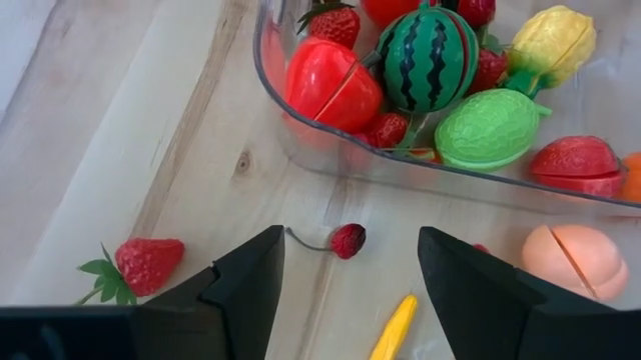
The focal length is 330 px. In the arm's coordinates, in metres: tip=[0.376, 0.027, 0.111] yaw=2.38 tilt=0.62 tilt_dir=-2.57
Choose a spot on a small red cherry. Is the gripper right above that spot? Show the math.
Small red cherry: at (349, 240)
Going straight down, the gripper lands at: (313, 252)
Gap right in the picture ≈ 0.019 m
Gap up in the picture ≈ 0.007 m
Picture right, in the arm's axes = (cos(yaw), sin(yaw)) = (cos(2.38), sin(2.38)) = (-0.724, 0.690)
Picture up, in the arm's axes = (-sin(yaw), cos(yaw)) = (-0.690, -0.724)
Move = gap right × picture right + gap up × picture up = 0.019 × (-0.724, 0.690) + 0.007 × (-0.690, -0.724) = (-0.019, 0.008) m
Goal = tip + move = (0.376, 0.027) + (-0.019, 0.008) = (0.357, 0.035) m
Length of the move = √((-0.019)² + 0.008²) = 0.021 m
Lined up (within 0.02 m)? 0.021 ≥ 0.02, so no
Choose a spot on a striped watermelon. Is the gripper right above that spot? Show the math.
Striped watermelon: at (427, 60)
Going straight down, the gripper lands at: (313, 252)
Gap right in the picture ≈ 0.053 m
Gap up in the picture ≈ 0.100 m
Picture right, in the arm's axes = (cos(yaw), sin(yaw)) = (cos(2.38), sin(2.38)) = (-0.724, 0.690)
Picture up, in the arm's axes = (-sin(yaw), cos(yaw)) = (-0.690, -0.724)
Move = gap right × picture right + gap up × picture up = 0.053 × (-0.724, 0.690) + 0.100 × (-0.690, -0.724) = (-0.107, -0.036) m
Goal = tip + move = (0.376, 0.027) + (-0.107, -0.036) = (0.269, -0.009) m
Length of the move = √((-0.107)² + (-0.036)²) = 0.113 m
Lined up (within 0.02 m)? 0.113 ≥ 0.02, so no
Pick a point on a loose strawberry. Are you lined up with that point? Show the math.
Loose strawberry: at (148, 262)
Going straight down, the gripper lands at: (313, 252)
Gap right in the picture ≈ -0.091 m
Gap up in the picture ≈ -0.006 m
Picture right, in the arm's axes = (cos(yaw), sin(yaw)) = (cos(2.38), sin(2.38)) = (-0.724, 0.690)
Picture up, in the arm's axes = (-sin(yaw), cos(yaw)) = (-0.690, -0.724)
Move = gap right × picture right + gap up × picture up = -0.091 × (-0.724, 0.690) + (-0.006) × (-0.690, -0.724) = (0.070, -0.058) m
Goal = tip + move = (0.376, 0.027) + (0.070, -0.058) = (0.446, -0.031) m
Length of the move = √(0.070² + (-0.058)²) = 0.091 m
Lined up (within 0.02 m)? 0.091 ≥ 0.02, so no
